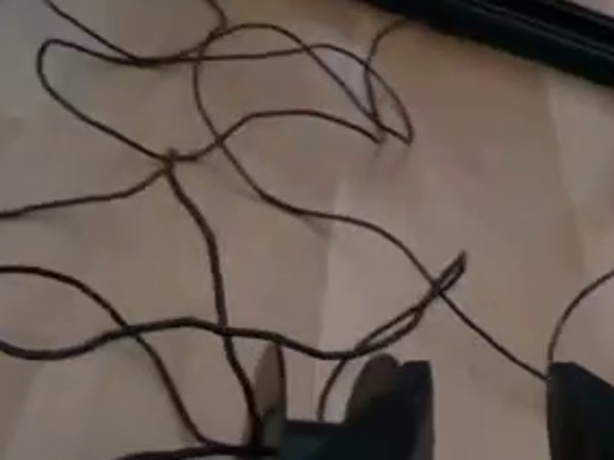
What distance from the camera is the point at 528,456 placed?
9.87 inches

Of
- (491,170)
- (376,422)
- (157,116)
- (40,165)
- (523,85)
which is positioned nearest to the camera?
(376,422)

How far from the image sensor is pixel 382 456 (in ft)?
0.233

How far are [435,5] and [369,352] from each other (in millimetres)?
282

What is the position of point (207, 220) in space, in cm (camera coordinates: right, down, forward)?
(-3.9, -0.4, 29.9)

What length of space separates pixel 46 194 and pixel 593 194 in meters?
0.277

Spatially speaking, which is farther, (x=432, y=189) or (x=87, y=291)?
(x=432, y=189)

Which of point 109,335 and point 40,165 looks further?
point 40,165

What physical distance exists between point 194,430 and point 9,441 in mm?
52

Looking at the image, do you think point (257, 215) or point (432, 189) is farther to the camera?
point (432, 189)

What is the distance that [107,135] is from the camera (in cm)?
32.0

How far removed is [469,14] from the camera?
1.524 feet

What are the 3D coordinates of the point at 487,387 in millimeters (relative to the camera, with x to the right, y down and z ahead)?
(71, 62, 269)

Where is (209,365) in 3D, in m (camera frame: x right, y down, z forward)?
(-0.033, 0.047, 0.250)

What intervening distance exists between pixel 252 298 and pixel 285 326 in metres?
0.017

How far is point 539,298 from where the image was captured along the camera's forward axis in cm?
31.3

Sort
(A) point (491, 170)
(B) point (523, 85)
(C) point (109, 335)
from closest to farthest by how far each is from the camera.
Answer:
(C) point (109, 335) < (A) point (491, 170) < (B) point (523, 85)

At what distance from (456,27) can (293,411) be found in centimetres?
31.8

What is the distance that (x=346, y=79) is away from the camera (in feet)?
1.307

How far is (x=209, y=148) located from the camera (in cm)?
32.9

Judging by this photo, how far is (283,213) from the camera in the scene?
1.022ft

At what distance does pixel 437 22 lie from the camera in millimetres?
469

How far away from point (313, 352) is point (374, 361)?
0.075ft
